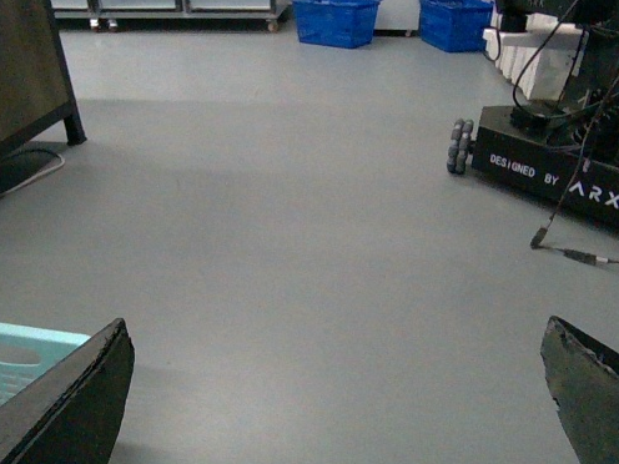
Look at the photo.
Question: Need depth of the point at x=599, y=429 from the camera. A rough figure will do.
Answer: 84 millimeters

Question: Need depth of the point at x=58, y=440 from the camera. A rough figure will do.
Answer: 72 millimeters

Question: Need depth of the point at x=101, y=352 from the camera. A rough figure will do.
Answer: 85 millimeters

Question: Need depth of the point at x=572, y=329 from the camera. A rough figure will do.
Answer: 95 millimeters

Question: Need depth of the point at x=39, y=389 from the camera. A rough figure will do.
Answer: 75 millimeters

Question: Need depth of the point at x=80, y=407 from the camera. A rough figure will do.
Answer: 77 millimeters

